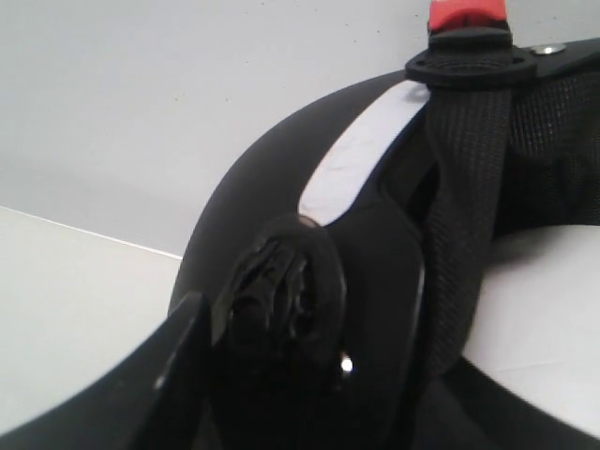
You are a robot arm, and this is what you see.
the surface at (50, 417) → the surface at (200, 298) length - 1.9 inches
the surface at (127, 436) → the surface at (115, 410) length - 0.3 inches
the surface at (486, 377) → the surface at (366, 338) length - 0.8 inches
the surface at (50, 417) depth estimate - 2.6 inches
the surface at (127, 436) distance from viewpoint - 2.4 inches
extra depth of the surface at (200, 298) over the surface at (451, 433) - 1.7 inches
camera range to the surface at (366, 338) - 3.4 inches
